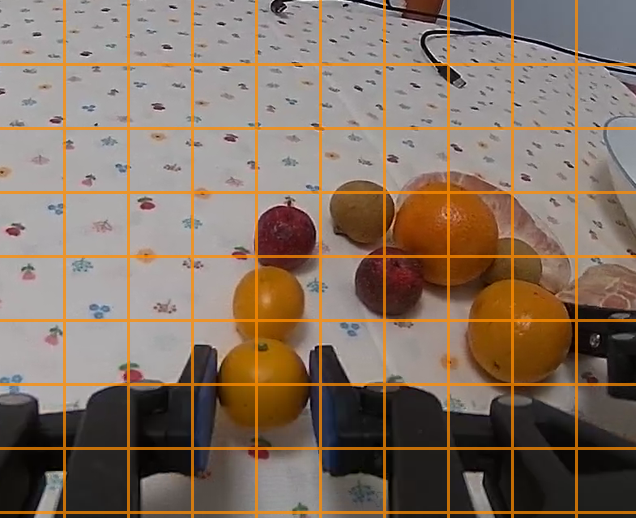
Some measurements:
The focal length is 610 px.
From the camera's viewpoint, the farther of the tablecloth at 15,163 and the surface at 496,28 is the surface at 496,28.
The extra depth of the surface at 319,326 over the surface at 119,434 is 13.1 cm.
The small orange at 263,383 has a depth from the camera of 14.6 cm.
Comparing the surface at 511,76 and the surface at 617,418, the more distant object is the surface at 511,76.
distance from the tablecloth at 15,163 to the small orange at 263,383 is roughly 17.0 cm
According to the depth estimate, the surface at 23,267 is 19.9 cm from the camera.
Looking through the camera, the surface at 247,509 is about 15.6 cm away.
